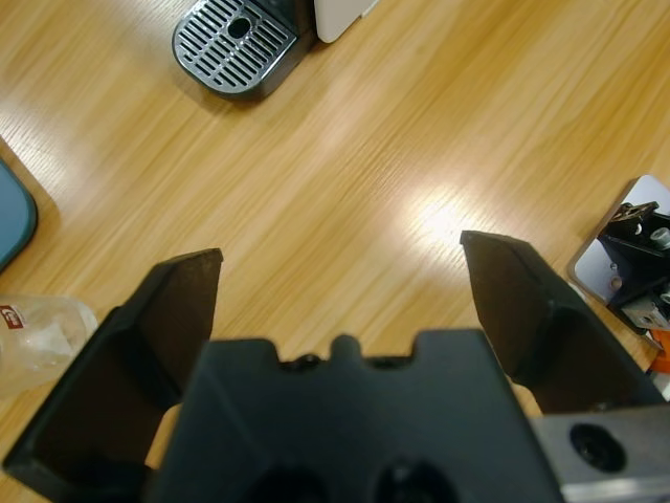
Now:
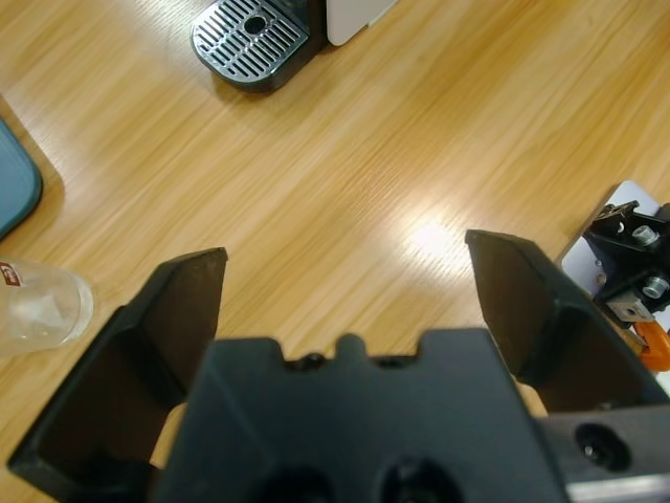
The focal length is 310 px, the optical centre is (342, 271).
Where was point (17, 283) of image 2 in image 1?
[20, 325]
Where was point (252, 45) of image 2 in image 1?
[238, 51]
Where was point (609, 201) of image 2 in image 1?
[626, 199]
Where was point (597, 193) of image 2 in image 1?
[613, 189]
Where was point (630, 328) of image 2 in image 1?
[646, 334]
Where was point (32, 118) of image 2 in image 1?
[21, 142]
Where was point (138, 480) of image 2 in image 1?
on the gripper
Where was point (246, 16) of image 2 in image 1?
[229, 18]
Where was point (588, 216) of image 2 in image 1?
[604, 215]
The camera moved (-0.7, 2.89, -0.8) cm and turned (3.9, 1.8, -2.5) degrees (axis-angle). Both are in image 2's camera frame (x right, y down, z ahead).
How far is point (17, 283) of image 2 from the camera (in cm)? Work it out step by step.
In image 1: (20, 325)
Lens distortion: too large to triangulate
Depth by eye ≈ 18.9 cm
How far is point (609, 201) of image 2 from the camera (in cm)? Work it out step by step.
In image 1: (626, 199)
Lens distortion: small
With the camera's turn undone = (626, 199) rotated by (-3.9, -1.8, 2.5) degrees = (608, 234)
Shift in y = 234 - 201 = 33 px
Pixels from centre = 234 - 271 = -37 px
Depth = (focal length · move down - pixels from centre · move ahead) / shift = (310 · 2.89 - (-37) · (-0.8)) / 33 = (895.9 - 29.6) / 33 = 866.3 / 33 = 26.3 cm
